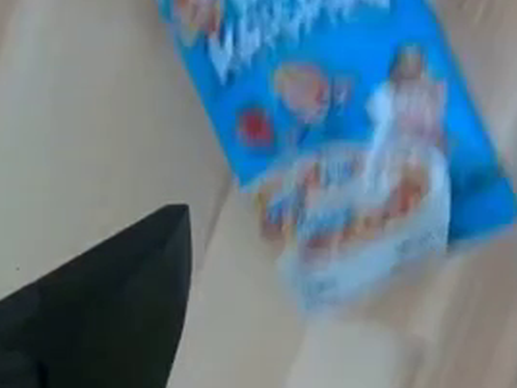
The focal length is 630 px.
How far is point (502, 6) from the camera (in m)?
0.229
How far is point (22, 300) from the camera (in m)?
0.069
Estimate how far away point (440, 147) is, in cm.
18.4
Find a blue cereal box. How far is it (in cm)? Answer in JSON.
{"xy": [294, 6], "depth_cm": 18.5}
